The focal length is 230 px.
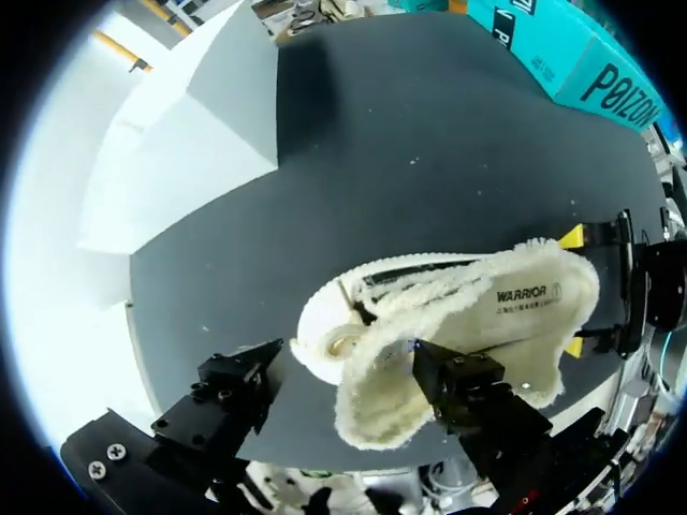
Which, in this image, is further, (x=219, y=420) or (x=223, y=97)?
(x=223, y=97)

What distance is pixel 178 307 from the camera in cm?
23.3

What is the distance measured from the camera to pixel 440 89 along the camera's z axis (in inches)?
7.46

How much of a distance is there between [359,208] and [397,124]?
101mm

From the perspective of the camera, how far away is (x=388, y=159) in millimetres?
197

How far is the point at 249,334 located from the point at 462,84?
14.81 inches

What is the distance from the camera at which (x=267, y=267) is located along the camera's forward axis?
21.0 centimetres

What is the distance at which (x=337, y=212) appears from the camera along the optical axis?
0.663 ft

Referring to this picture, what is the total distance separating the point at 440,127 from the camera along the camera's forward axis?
18.9 cm

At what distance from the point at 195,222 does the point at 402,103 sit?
0.279 metres

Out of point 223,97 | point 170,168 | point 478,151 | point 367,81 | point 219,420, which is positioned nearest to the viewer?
point 219,420

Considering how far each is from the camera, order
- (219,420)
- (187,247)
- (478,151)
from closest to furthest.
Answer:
1. (219,420)
2. (478,151)
3. (187,247)

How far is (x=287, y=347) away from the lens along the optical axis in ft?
0.663

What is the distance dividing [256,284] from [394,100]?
0.246 m

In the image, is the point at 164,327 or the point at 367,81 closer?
the point at 367,81

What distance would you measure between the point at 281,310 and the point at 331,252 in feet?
0.237

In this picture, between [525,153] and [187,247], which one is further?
[187,247]

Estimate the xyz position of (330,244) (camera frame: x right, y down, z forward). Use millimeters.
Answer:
(-17, -17, 201)

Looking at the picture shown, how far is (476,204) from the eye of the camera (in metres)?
0.180

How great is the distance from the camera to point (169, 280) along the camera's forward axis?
23.9cm

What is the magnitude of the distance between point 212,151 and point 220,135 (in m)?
0.023

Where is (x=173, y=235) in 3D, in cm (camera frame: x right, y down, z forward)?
(-24.1, -3.8, 24.1)

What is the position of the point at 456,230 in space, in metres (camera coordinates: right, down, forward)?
(0.094, -0.029, 0.182)
